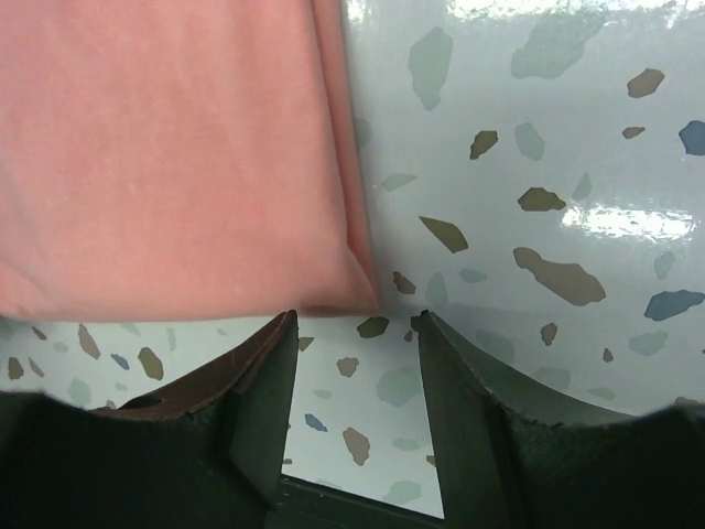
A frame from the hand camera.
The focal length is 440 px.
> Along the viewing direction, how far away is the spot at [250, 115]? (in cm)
About 15.0 cm.
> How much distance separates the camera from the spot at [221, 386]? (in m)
About 0.084 m.
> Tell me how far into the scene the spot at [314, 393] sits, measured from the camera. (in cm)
About 19.1 cm.
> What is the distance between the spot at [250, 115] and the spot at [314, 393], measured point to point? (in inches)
About 4.6 in.
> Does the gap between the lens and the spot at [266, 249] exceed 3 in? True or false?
True.
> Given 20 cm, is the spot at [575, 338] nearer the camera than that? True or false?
True.
